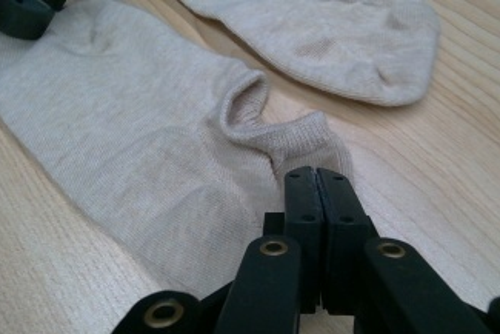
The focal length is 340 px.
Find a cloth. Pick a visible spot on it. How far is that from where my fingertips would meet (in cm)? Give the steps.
Where the fingertips would meet: at (312, 204), depth ≈ 11.2 cm
Cloth: at (128, 108), depth ≈ 12.0 cm
Ahead = object depth − fingertip depth = 12.0 − 11.2 = 0.8 cm
Right of the fingertips ≈ -6.5 cm
Down from the fingertips ≈ -3.4 cm
Total distance = √(ahead² + right² + down²) = √(0.8² + (-6.5)² + (-3.4)²) = 7.4 cm
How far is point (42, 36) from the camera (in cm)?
14.6
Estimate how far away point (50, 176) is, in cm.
12.0
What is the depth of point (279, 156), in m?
0.102
